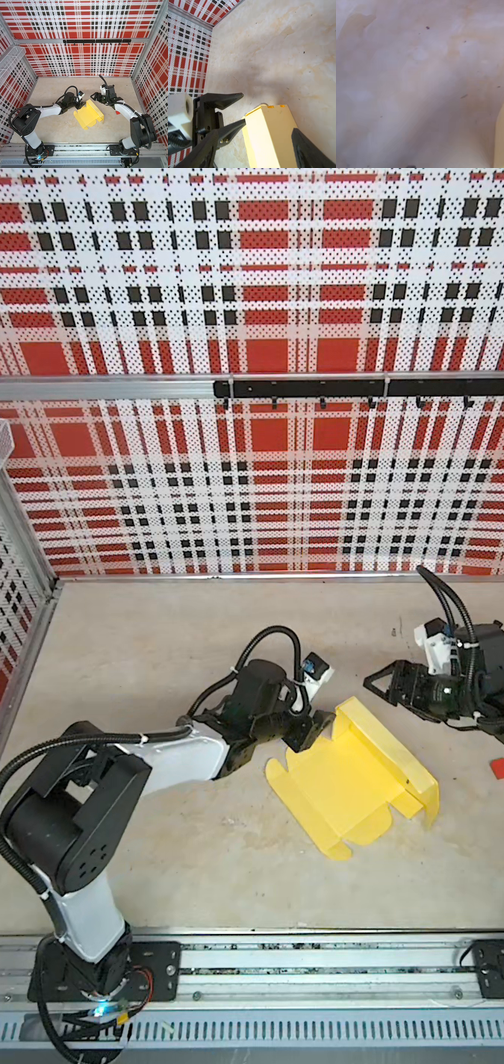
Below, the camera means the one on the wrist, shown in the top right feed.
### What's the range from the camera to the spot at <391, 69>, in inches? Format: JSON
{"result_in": 8.9}

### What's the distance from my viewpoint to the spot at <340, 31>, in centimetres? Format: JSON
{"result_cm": 25.3}

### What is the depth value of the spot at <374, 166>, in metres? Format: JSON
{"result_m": 0.193}

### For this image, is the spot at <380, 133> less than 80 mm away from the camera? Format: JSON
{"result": false}

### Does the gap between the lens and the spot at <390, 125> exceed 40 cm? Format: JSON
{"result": false}

